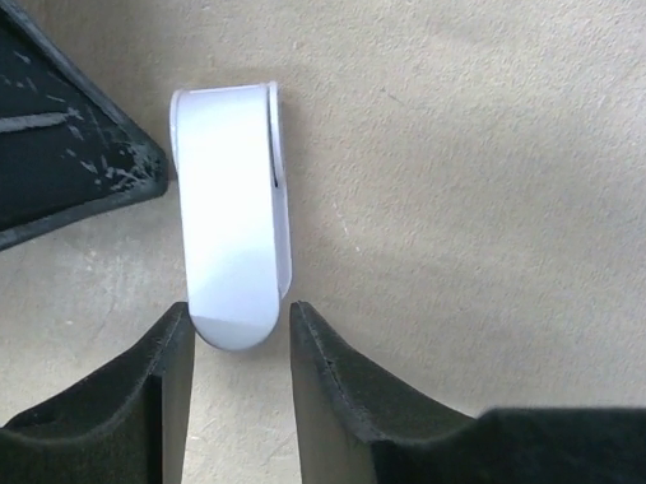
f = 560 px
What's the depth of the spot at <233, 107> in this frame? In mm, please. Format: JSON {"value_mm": 128}
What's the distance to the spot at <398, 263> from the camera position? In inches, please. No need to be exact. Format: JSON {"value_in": 7}
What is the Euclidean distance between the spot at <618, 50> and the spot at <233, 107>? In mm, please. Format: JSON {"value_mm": 104}
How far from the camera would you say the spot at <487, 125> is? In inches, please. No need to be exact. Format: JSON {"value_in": 6}
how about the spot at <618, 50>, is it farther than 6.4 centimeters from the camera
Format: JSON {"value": true}
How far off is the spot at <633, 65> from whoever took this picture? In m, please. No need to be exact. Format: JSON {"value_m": 0.16}
